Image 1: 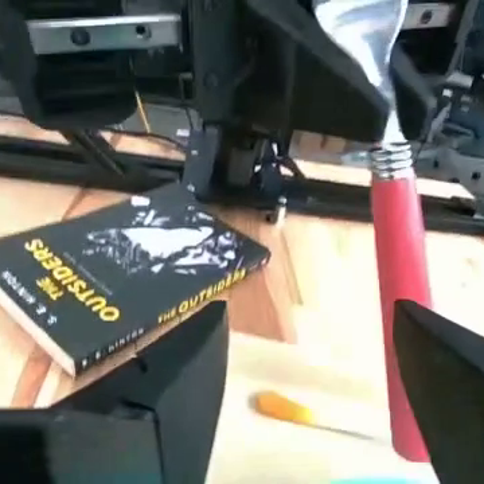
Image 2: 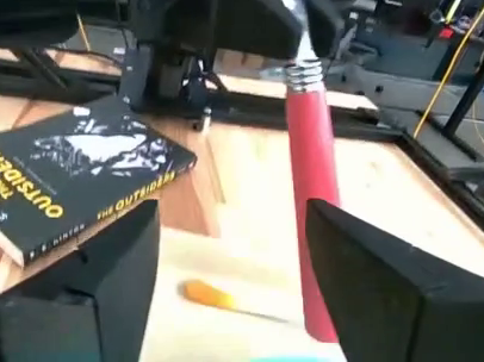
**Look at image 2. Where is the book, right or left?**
left

